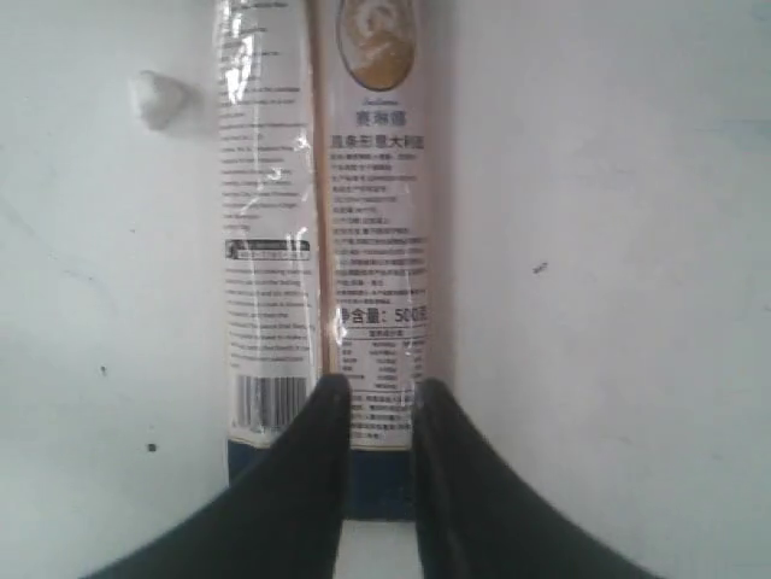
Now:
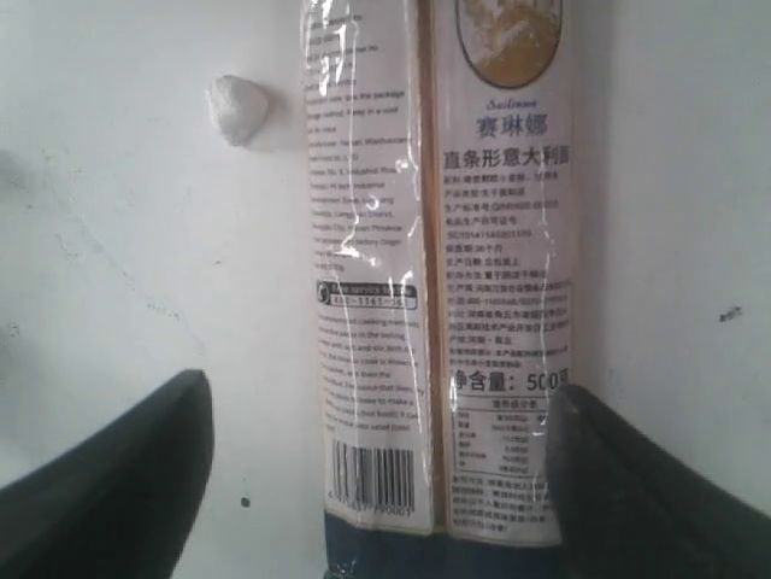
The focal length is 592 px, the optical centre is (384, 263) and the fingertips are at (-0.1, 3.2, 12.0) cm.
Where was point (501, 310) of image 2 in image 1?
[376, 259]
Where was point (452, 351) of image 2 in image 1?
[338, 293]
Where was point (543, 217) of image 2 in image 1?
[406, 188]
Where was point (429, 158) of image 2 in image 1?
[319, 140]
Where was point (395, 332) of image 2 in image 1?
[292, 279]
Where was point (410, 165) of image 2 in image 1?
[305, 144]
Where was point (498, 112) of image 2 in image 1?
[370, 108]
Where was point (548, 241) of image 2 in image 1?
[410, 206]
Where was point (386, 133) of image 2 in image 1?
[285, 119]
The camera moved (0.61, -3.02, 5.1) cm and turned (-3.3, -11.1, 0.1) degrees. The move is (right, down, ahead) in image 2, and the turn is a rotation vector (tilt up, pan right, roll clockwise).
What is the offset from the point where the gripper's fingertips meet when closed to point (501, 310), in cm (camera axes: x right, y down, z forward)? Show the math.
Same point in image 1: (376, 259)
Lens distortion: small
With the camera's turn undone = (376, 259) rotated by (3.3, 11.1, -0.1) degrees = (492, 224)
Shift in y = 224 - 310 = -86 px
Pixels from centre = 224 - 263 = -39 px
Depth = (focal length × move down - pixels from centre × move ahead) / shift = (592 × (-3.02) - (-39) × 5.1) / (-86) = (-1787.84 - (-198.9)) / (-86) = -1588.94 / (-86) = 18.5 cm
Right of the camera = (x - centre x) × depth / focal length = (501 - 384) × 18.5 / 592 = 3.7 cm
Down from the camera = (y - centre y) × depth / focal length = (310 - 263) × 18.5 / 592 = 1.5 cm
Offset = (right, down, depth) - fingertips = (3.7, 1.5, 18.5) - (-0.1, 3.2, 12.0) = (3.8, -1.7, 6.5) cm
Would the fingertips close on that exact spot? no
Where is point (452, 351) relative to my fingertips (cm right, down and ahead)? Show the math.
Same point in image 1: (338, 293)
Lens distortion: small
With the camera's turn undone = (338, 293) rotated by (3.3, 11.1, -0.1) degrees = (453, 259)
Shift in y = 259 - 351 = -92 px
Pixels from centre = 259 - 263 = -4 px
Depth = (focal length × move down - pixels from centre × move ahead) / shift = (592 × (-3.02) - (-4) × 5.1) / (-92) = (-1787.84 - (-20.4)) / (-92) = -1767.44 / (-92) = 19.2 cm
Right of the camera = (x - centre x) × depth / focal length = (452 - 384) × 19.2 / 592 = 2.2 cm
Down from the camera = (y - centre y) × depth / focal length = (351 - 263) × 19.2 / 592 = 2.9 cm
Offset = (right, down, depth) - fingertips = (2.2, 2.9, 19.2) - (-0.1, 3.2, 12.0) = (2.3, -0.3, 7.2) cm
Would the fingertips close on that exact spot? no
